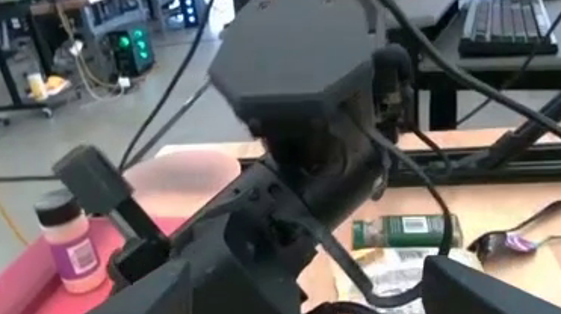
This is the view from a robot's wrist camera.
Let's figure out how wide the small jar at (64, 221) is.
Approx. 4.1 cm
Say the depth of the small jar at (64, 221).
Approx. 50.8 cm
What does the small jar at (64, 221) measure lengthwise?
Approx. 11.6 cm
